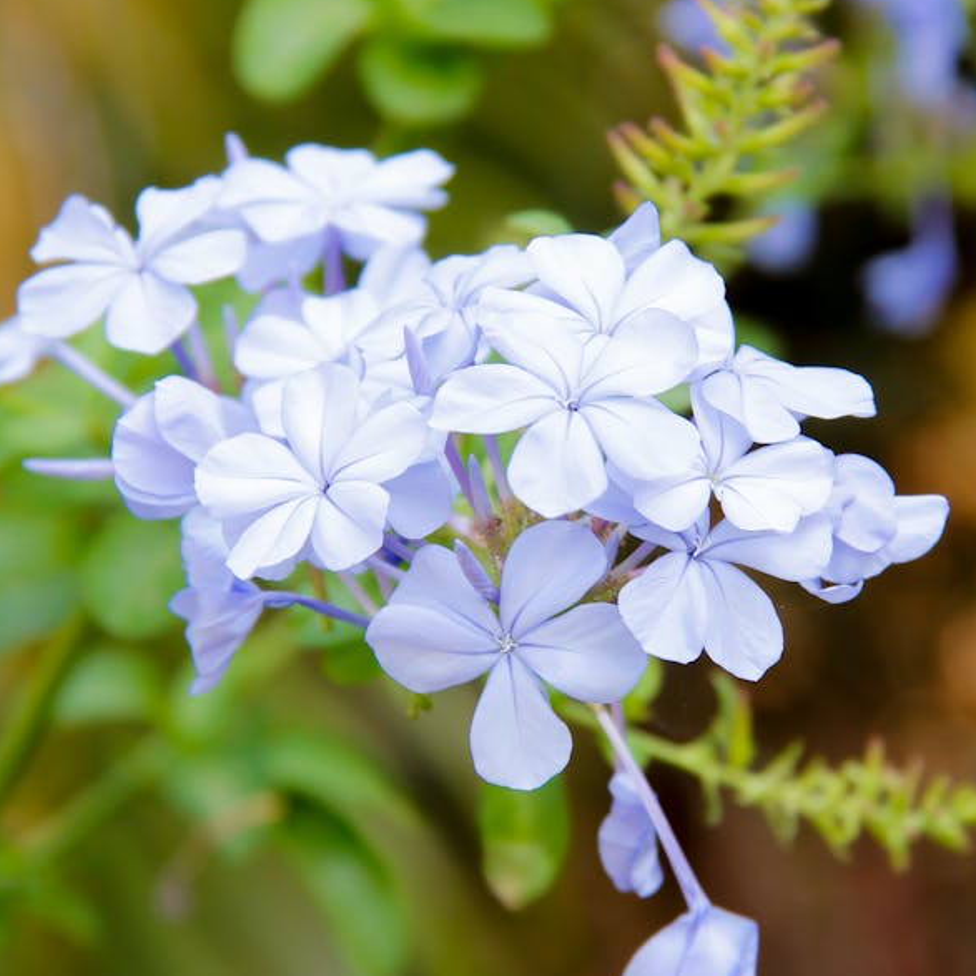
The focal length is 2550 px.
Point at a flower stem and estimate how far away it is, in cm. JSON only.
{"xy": [652, 808], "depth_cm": 24.1}
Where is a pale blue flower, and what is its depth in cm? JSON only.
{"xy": [511, 645], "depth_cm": 23.3}
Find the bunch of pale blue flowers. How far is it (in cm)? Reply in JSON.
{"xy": [468, 471], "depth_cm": 24.9}
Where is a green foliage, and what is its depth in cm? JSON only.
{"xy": [823, 788], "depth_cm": 27.2}
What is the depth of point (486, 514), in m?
0.25
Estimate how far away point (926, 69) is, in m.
0.38
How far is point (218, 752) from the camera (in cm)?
35.6
